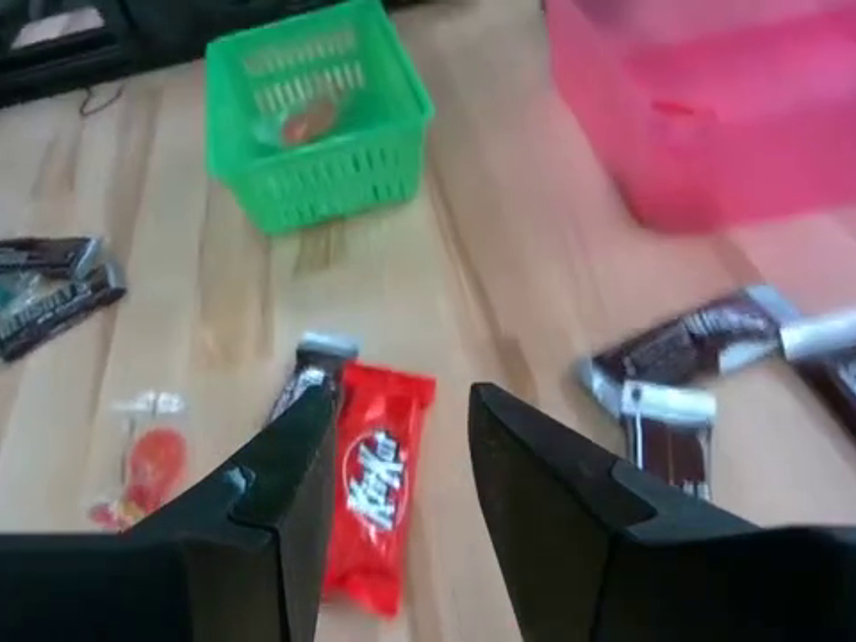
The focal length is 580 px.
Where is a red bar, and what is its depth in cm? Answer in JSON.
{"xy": [373, 473], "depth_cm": 21.1}
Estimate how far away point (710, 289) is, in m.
0.249
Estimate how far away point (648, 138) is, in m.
0.239
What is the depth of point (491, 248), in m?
0.288
